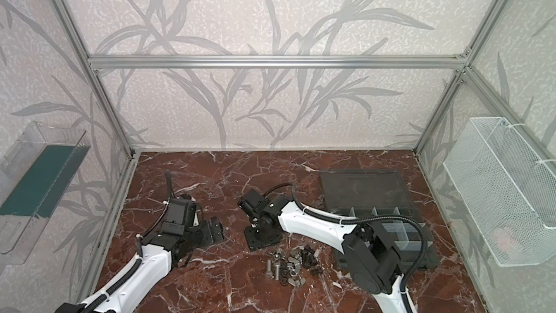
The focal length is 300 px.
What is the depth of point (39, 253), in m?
0.786
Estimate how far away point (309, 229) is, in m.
0.643
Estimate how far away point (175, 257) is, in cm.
62.7
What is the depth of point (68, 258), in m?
0.905
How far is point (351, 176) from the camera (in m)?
1.153
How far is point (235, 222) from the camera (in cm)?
102.7
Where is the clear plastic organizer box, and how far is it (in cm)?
(357, 194), 110.4 cm
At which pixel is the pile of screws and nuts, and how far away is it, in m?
(290, 268), 0.912 m
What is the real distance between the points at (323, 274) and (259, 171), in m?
0.453
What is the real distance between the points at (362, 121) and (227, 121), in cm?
52.4
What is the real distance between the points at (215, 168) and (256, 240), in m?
0.421
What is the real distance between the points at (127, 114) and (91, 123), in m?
0.140
